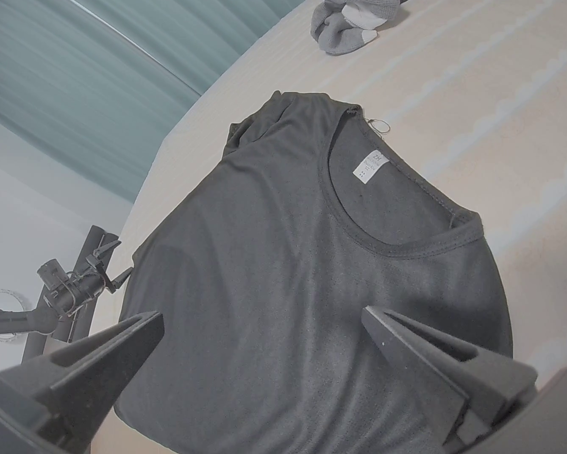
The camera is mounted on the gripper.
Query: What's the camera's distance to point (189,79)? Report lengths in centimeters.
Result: 129.2
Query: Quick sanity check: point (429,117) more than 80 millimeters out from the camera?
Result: Yes.
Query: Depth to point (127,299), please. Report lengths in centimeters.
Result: 43.9
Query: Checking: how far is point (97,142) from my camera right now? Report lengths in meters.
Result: 1.600
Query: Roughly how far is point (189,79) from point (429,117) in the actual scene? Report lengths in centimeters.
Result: 169.2
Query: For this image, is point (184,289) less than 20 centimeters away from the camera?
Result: No.
